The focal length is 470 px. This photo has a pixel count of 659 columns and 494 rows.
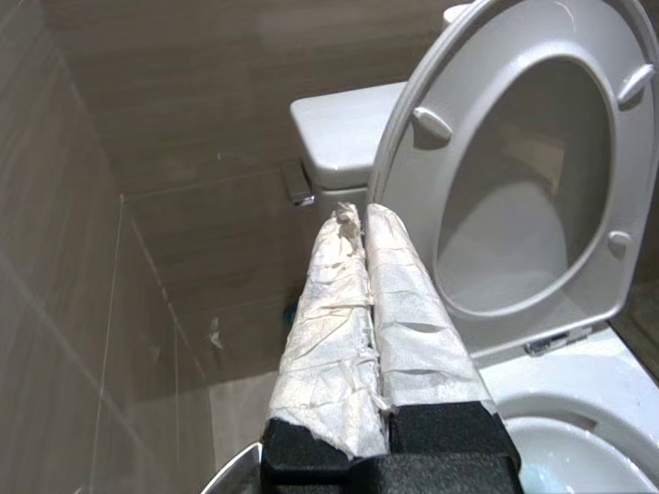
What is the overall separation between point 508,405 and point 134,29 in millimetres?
699

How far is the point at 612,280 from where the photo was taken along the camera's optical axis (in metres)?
0.661

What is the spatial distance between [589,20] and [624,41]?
0.053 metres

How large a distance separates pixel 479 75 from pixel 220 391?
98.4 centimetres

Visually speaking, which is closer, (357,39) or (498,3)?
(498,3)

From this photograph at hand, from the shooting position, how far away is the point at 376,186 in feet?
1.540

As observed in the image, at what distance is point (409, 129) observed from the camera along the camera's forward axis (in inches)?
17.22

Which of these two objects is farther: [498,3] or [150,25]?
[150,25]

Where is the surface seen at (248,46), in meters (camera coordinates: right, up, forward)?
(-0.110, 0.272, 0.634)

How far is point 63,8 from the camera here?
1.781 feet

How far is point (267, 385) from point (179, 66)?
31.27 inches

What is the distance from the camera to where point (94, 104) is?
0.625 m

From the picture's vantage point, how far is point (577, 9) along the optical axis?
0.416 meters

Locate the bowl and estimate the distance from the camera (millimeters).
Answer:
[583, 377], 663 millimeters

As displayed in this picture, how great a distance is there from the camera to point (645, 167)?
1.807 ft

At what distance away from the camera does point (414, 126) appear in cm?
43.6

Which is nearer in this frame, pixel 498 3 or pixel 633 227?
pixel 498 3

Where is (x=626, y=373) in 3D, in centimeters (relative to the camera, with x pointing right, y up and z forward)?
(41.6, -17.8, 66.7)
